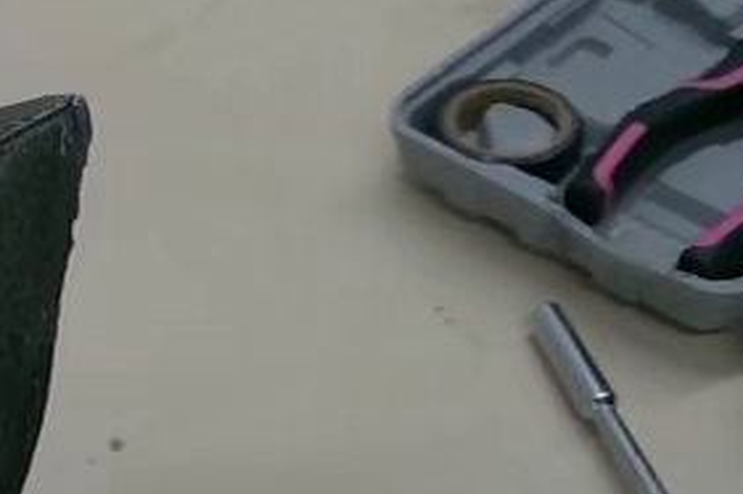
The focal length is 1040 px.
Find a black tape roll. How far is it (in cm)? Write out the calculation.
Location: (469, 104)
Edge pixels: (443, 103), (580, 143)
Apparent span = √((580 − 443)² + (143 − 103)²) = 143 px
Actual span ≈ 4.3 cm
Distance = focal length × actual span ÷ apparent span = 1040 × 4.3 ÷ 143 = 31.3 cm
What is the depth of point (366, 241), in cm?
30.1
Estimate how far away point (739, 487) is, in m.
0.228
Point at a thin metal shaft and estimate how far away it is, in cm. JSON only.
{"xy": [564, 350], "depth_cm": 25.2}
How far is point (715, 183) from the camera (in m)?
0.291
